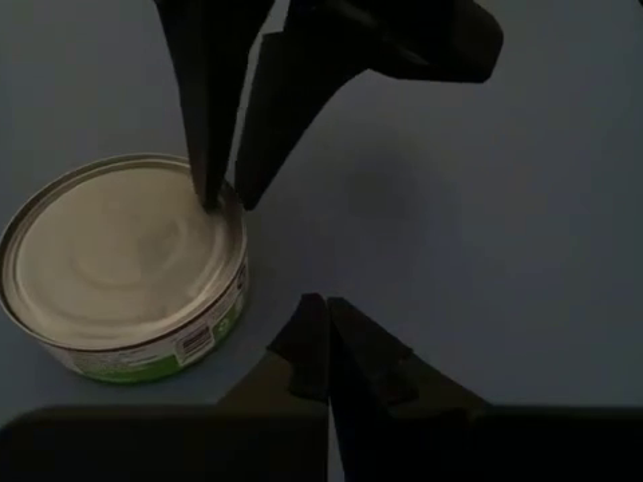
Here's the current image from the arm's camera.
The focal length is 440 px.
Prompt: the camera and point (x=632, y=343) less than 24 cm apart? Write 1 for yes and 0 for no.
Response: 1

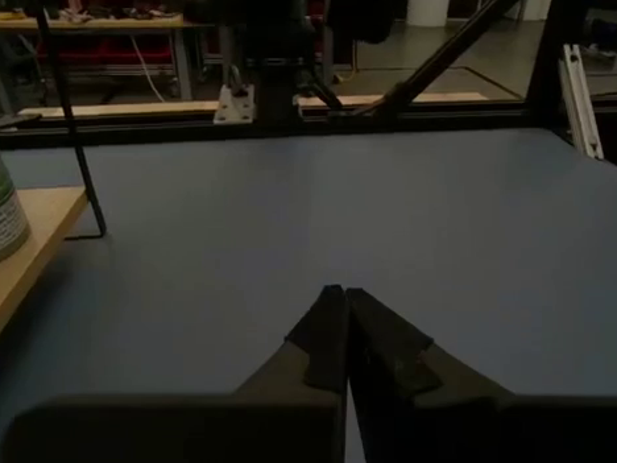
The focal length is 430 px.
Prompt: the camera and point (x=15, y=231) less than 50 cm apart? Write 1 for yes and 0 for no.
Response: 1

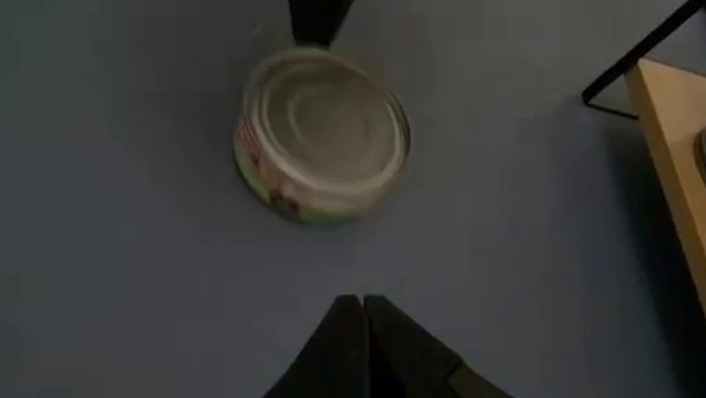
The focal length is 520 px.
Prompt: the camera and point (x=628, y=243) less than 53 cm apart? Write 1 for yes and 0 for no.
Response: 1

